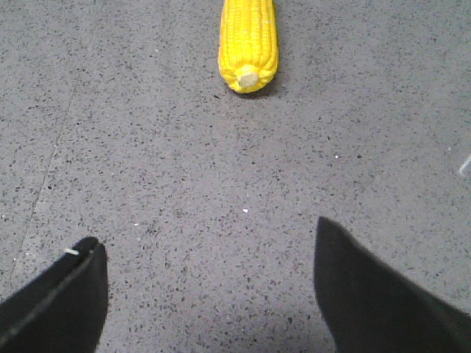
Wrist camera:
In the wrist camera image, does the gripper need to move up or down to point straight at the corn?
up

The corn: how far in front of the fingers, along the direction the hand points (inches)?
8.9

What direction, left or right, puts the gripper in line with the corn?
right

